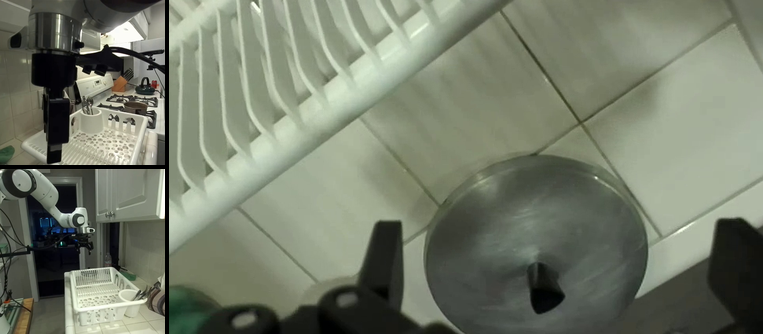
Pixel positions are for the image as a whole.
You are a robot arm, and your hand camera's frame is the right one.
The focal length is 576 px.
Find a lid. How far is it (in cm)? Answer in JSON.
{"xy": [524, 229], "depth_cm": 37.8}
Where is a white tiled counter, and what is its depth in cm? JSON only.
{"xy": [692, 126], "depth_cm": 37.5}
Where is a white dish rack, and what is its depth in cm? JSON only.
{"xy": [374, 79], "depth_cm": 24.8}
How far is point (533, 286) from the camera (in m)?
0.363
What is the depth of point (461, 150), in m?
0.382
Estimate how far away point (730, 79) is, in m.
0.362
